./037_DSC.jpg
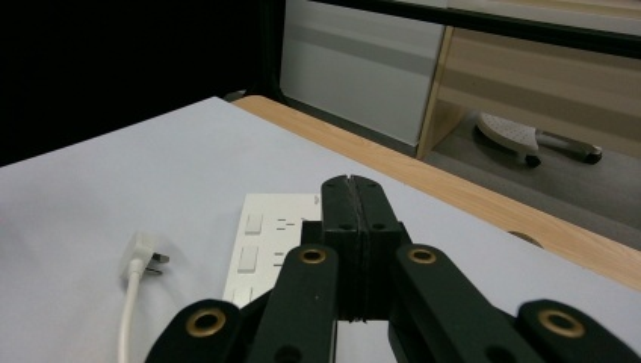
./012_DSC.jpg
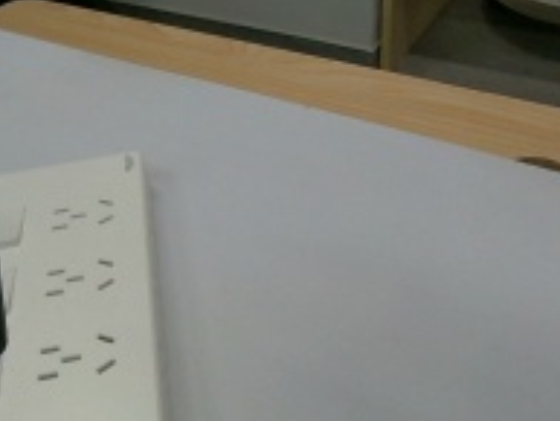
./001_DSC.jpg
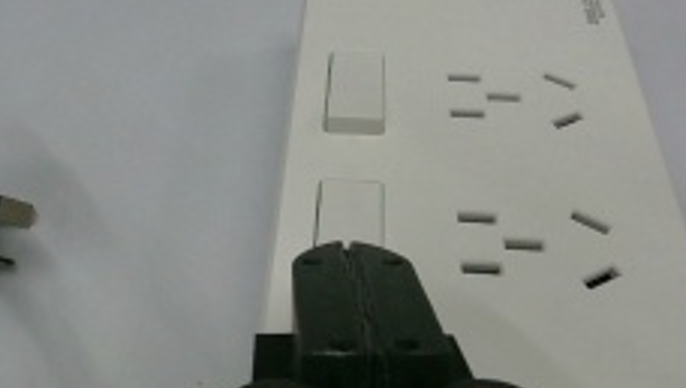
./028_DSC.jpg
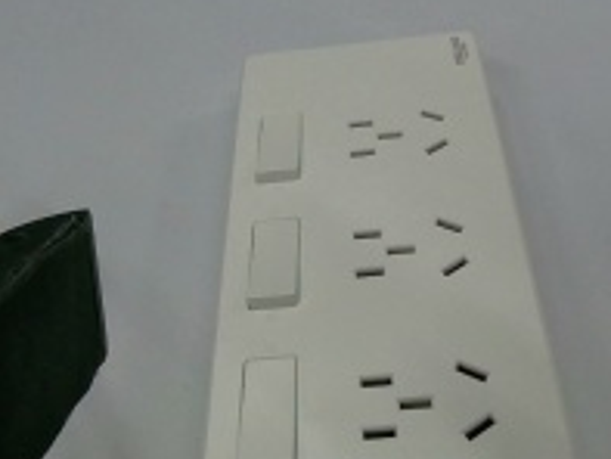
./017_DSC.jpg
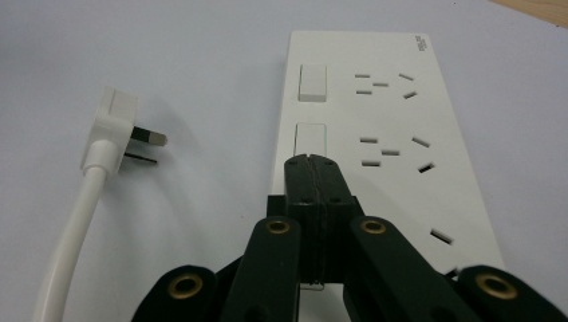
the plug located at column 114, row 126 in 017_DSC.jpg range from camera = 5.1 in
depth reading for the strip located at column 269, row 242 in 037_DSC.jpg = 12.0 in
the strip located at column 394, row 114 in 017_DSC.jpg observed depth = 5.5 in
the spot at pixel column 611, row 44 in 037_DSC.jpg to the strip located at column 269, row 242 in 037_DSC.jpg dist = 33.6 in
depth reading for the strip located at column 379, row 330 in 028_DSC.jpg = 6.8 in
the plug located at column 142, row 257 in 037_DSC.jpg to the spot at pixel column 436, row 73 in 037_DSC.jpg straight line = 52.2 in
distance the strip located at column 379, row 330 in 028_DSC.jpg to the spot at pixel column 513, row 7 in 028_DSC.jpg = 6.8 in
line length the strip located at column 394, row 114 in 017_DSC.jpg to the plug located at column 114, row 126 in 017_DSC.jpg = 5.1 in
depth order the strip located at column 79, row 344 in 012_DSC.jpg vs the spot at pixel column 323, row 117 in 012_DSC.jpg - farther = the spot at pixel column 323, row 117 in 012_DSC.jpg
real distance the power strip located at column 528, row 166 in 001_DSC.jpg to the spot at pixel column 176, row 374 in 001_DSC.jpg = 3.5 in
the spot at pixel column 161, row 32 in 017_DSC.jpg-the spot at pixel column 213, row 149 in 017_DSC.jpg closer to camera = the spot at pixel column 213, row 149 in 017_DSC.jpg
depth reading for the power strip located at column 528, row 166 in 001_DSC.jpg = 5.8 in
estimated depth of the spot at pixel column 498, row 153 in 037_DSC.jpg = 65.3 in
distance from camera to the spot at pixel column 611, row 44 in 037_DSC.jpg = 27.6 in
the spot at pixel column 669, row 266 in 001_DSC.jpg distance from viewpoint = 5.2 in
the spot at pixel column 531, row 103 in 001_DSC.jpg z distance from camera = 6.4 in
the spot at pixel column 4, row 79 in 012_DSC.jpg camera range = 18.8 in
